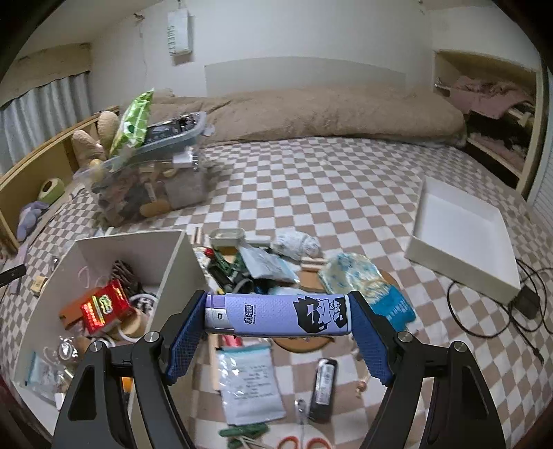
Prompt: From where this photo was taken, how far away is pixel (x=201, y=97) (inches)? A rough figure will do.
Response: 38 inches.

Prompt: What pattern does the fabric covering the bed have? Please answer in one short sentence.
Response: The fabric has a brown-and-white checked pattern.

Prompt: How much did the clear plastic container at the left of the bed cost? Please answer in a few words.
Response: The photo cannot show that.

Prompt: I need to know: is the brown-and-white checked cover @ (x=311, y=179) over 42 inches from the camera? Write 1 for yes and 0 for no.
Response: 0

Prompt: How far does the camera sit from the open white box @ (x=172, y=263) (inches)? A rough figure will do.
Response: 8 inches.

Prompt: What's the spatial distance between the brown-and-white checked cover @ (x=311, y=179) and the open white box @ (x=172, y=263) (inches)? A rough figure will do.
Response: 18 inches.

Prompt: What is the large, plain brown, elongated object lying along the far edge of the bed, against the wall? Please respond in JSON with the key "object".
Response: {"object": "pillow or bolster"}

